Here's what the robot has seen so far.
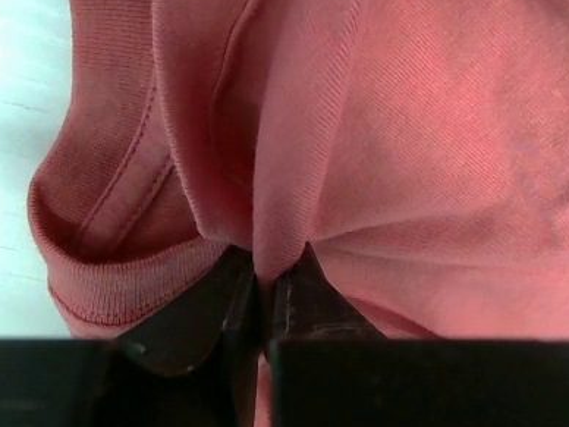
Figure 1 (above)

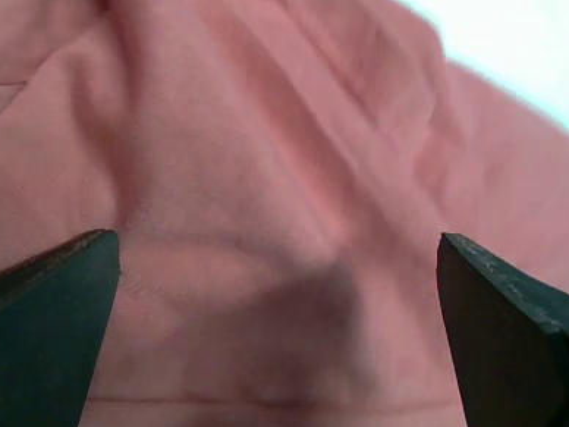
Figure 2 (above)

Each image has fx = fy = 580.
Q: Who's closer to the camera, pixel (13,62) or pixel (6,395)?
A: Pixel (6,395).
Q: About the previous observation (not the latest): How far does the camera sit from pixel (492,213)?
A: 13.8 centimeters.
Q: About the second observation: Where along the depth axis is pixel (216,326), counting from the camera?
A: 16.9 centimeters.
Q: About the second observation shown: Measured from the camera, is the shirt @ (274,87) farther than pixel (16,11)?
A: Yes.
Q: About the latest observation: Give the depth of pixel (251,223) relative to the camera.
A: 17.0 centimeters.
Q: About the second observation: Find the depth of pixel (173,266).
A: 16.3 centimeters.
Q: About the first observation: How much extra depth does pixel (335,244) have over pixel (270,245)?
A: 2.4 centimeters.
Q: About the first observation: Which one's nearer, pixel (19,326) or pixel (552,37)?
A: Pixel (552,37).
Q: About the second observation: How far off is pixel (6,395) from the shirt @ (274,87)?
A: 12.4 centimeters.
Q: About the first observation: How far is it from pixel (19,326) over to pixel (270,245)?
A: 9.2 centimeters.
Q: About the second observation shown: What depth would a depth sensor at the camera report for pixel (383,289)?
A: 20.1 centimeters.
